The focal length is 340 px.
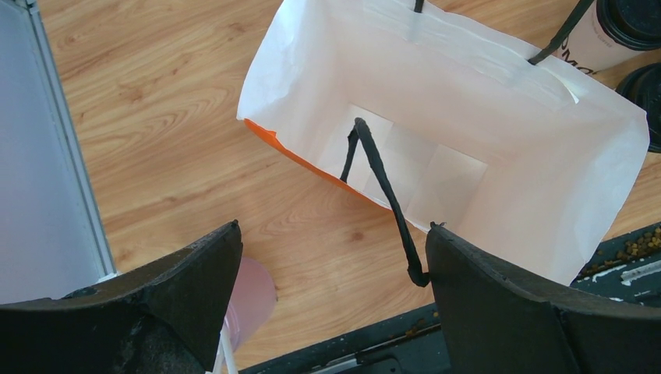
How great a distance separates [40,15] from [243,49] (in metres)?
0.35

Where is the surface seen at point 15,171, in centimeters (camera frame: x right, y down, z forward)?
(-45.2, -2.7, 46.8)

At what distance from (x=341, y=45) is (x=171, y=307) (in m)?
0.27

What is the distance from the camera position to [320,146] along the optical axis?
0.46m

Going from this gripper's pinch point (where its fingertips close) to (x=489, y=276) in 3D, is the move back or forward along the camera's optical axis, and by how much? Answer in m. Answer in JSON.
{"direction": "back", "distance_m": 0.060}

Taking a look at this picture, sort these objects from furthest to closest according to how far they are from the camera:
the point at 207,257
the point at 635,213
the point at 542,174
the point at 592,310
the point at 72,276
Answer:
the point at 72,276 → the point at 635,213 → the point at 542,174 → the point at 207,257 → the point at 592,310

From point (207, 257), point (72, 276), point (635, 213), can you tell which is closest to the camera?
point (207, 257)

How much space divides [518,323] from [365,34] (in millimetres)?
243

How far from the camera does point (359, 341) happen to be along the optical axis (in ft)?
1.50

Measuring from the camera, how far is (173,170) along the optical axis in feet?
1.60

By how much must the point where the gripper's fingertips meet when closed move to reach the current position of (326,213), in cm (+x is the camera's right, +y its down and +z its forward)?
(-1.3, 1.4, 31.4)

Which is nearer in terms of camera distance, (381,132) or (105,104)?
(381,132)

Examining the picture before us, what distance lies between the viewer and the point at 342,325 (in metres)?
0.45

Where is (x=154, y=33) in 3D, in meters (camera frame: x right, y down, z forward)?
(-0.277, -0.239, 0.509)

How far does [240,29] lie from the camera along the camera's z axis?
1.625 feet

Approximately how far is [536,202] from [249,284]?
1.006 ft

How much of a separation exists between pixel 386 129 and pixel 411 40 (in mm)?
222

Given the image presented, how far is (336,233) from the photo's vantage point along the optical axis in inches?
18.10

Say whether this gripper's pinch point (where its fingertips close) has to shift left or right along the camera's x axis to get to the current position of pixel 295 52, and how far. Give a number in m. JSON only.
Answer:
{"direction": "left", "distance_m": 0.027}

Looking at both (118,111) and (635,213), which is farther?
(118,111)

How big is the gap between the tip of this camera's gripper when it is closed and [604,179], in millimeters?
158

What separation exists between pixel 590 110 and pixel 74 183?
2.179 feet

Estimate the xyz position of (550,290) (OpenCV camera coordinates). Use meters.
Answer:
(0.051, 0.024, 0.079)

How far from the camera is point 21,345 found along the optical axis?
48mm

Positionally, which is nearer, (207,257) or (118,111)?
(207,257)

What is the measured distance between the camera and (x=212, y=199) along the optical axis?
480 millimetres

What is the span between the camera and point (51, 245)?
1.577ft
